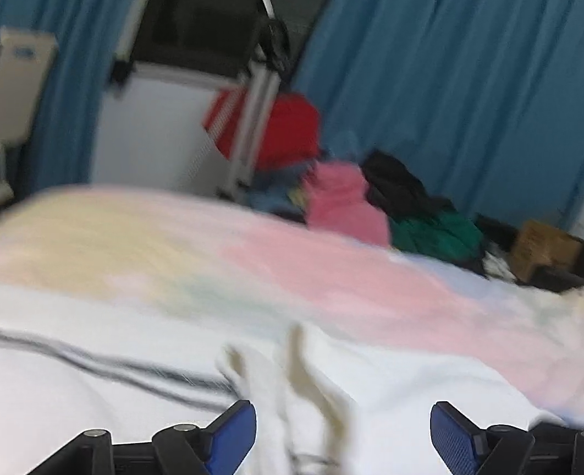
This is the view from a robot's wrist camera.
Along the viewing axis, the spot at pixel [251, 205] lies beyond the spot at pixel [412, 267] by 84.4 cm.
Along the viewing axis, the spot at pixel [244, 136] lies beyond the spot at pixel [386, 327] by 69.1 cm.
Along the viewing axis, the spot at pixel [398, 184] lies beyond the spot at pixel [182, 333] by 122.4 cm.
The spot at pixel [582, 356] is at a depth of 62.0 cm.
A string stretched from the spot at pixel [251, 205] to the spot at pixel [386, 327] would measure 109.4 cm.
